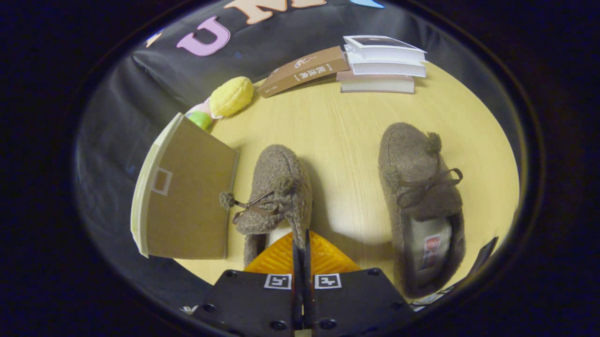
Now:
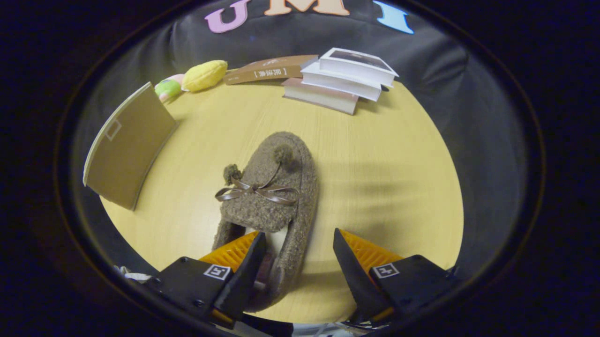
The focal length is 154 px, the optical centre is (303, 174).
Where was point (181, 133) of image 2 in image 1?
[248, 161]
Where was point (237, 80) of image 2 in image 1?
[276, 90]
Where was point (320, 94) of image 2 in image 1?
[378, 81]
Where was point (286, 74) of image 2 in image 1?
[331, 69]
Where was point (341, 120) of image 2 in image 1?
[411, 101]
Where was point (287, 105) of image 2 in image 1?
[354, 98]
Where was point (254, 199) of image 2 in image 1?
moved
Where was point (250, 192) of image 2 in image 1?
moved
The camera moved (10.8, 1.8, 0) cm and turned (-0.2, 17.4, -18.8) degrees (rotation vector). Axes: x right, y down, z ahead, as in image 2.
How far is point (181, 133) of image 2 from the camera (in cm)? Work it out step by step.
Same point in image 1: (248, 161)
Lens distortion: too large to triangulate
Depth by eye ≈ 28.6 cm
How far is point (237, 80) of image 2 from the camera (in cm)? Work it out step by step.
Same point in image 1: (276, 90)
Lens distortion: too large to triangulate
Depth by eye ≈ 34.5 cm
